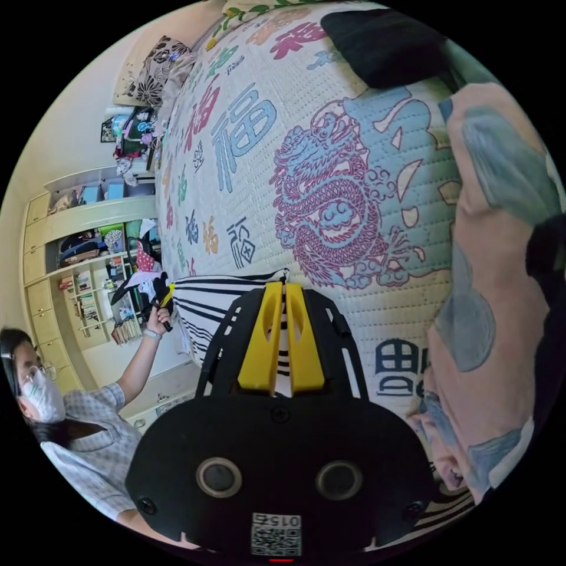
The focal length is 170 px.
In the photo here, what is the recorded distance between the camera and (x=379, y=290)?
104 mm

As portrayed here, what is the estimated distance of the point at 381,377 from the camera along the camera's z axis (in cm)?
11.5

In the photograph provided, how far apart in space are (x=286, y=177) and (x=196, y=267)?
0.285m

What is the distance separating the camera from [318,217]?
0.394 ft

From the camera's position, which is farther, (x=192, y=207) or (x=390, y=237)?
(x=192, y=207)

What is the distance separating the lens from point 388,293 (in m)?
0.100

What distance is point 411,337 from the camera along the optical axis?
0.311 feet

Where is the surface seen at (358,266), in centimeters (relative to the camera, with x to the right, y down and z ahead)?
(5.3, -1.5, 11.0)

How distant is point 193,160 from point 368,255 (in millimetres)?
375

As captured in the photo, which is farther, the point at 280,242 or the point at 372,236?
the point at 280,242

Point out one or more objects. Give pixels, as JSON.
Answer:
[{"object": "pink-and-blue patterned cloth", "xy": [500, 295]}]

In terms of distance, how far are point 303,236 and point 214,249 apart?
0.171m

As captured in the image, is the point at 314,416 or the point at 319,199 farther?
the point at 319,199

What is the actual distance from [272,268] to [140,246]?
1.367 metres

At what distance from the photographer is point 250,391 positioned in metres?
0.058

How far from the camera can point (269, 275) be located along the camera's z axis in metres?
0.171

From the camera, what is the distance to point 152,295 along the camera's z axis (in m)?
0.631

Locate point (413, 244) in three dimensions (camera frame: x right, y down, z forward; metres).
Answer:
(0.081, -0.026, 0.082)
